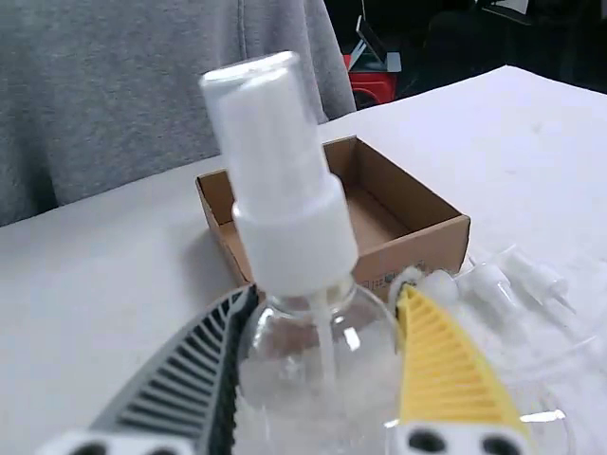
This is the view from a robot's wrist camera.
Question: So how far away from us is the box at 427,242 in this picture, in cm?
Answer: 27.7cm from the camera.

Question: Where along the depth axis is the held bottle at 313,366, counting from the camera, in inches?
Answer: It's roughly 4.0in from the lens.

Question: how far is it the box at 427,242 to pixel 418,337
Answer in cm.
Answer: approx 18.1cm

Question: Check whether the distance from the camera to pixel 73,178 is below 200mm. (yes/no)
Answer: no

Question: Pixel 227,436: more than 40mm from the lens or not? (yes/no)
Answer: yes

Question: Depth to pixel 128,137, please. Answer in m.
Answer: About 0.446m from the camera.

